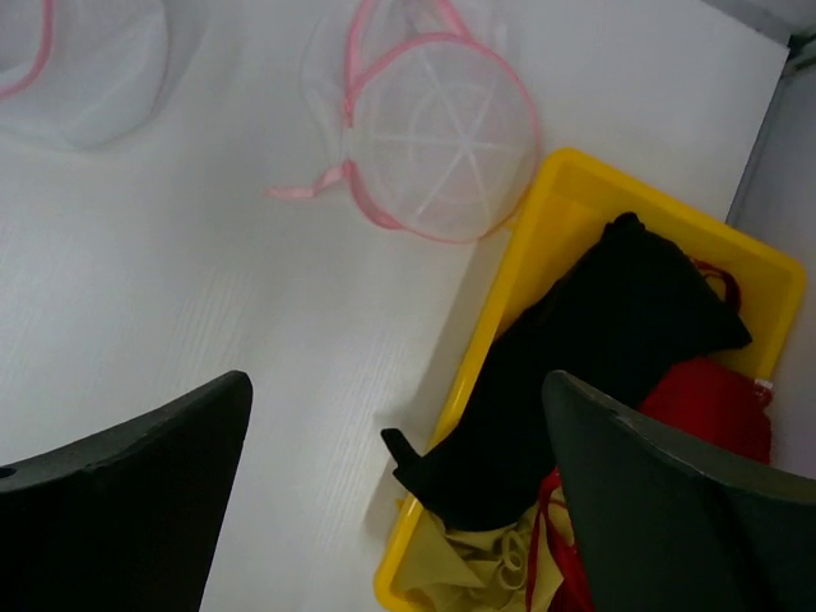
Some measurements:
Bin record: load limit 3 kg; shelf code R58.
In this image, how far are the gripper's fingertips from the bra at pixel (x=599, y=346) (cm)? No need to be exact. 29 centimetres
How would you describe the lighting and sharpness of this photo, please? Dim and slightly blurry.
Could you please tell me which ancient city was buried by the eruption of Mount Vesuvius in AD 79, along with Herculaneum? Pompeii.
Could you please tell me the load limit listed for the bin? The listed load limit for the bin is 3 kg.
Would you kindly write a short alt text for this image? A gripper hovers over a pale surface with pink-trimmed mesh items and a bin of folded fabric items.
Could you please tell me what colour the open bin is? The open bin is yellow.
